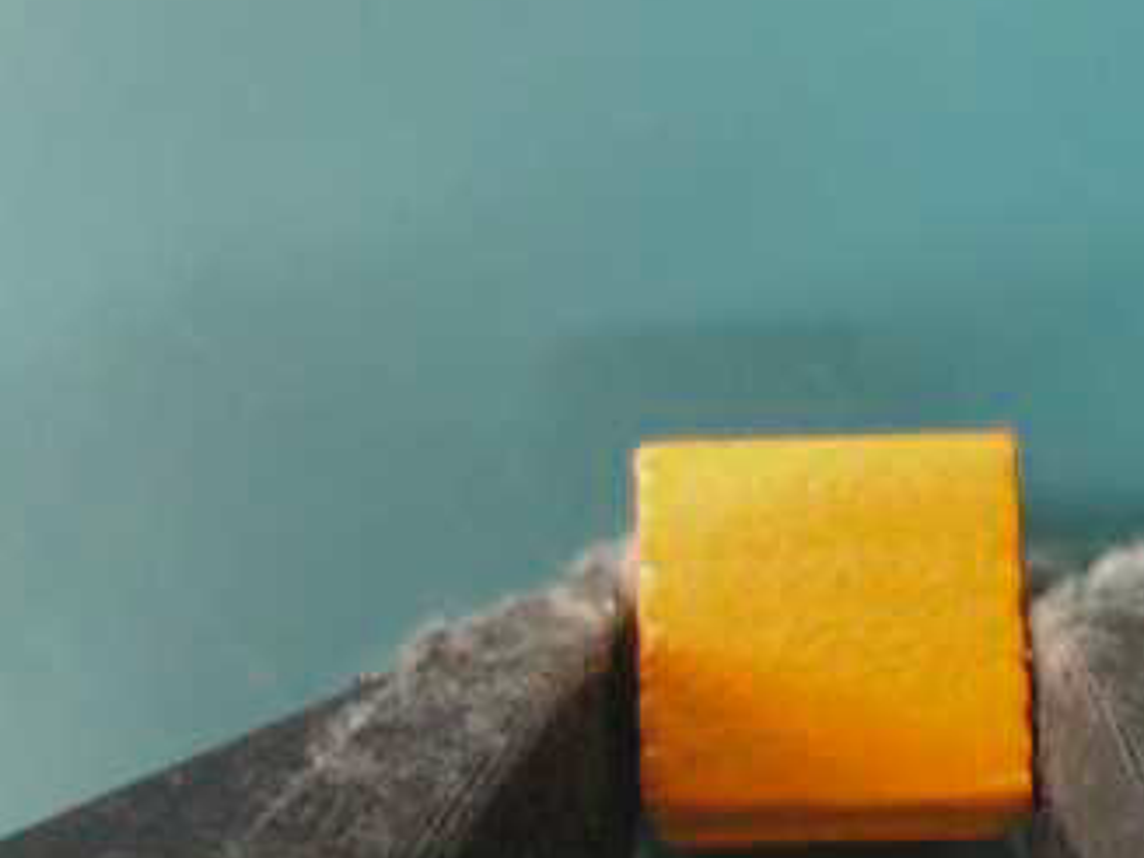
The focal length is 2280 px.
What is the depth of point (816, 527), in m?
0.156
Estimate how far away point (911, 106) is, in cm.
18.5
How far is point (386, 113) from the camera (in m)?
0.181
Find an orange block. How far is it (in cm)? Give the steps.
Position in the image: (827, 628)
Endpoints: (636, 645), (1025, 632)
Span in the image = sqrt((1025 - 636)^2 + (645 - 632)^2) = 389 px
Actual span: about 2.6 cm
Depth = focal length * actual span / span in the image = 2280 * 2.6 / 389 = 15.2 cm
